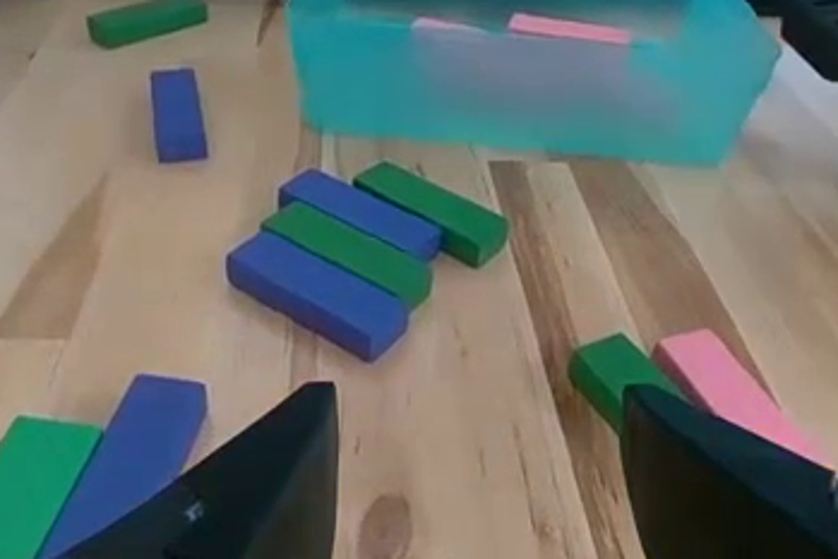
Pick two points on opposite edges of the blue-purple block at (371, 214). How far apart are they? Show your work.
True size ≈ 7.7 cm
Endpoints: (287, 183), (440, 241)
Size in pixels = √((440 - 287)² + (241 - 183)²) = 164 px
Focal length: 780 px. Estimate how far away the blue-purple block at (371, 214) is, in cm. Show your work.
Depth = focal length × true size / size in pixels = 780 × 7.7 / 164 = 36.6 cm
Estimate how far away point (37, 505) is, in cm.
22.6
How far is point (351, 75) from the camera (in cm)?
39.6
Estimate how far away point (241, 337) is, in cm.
30.5
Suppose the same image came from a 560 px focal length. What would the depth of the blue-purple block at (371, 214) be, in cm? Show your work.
Depth = focal length × true size / size in pixels = 560 × 7.7 / 164 = 26.3 cm
